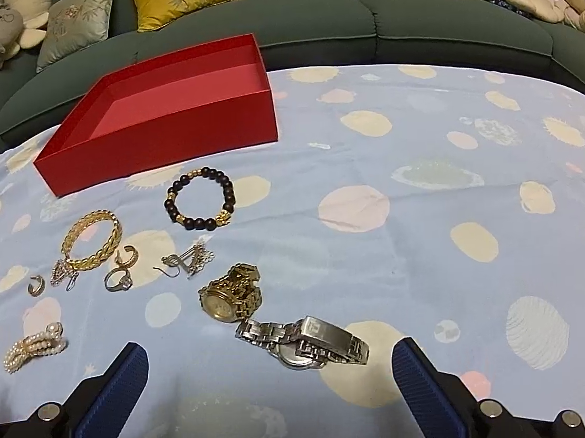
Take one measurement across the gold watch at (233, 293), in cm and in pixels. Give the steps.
Real span ≈ 2.7 cm
Endpoints: (221, 277), (250, 317)
Span in the image = √((250 - 221)² + (317 - 277)²) = 49 px
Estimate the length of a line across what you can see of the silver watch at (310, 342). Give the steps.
Real span ≈ 5.6 cm
Endpoints: (252, 345), (363, 341)
Span in the image = √((363 - 252)² + (345 - 341)²) = 111 px
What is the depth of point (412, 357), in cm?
9.7
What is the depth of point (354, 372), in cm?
14.4
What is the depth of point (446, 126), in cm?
25.8
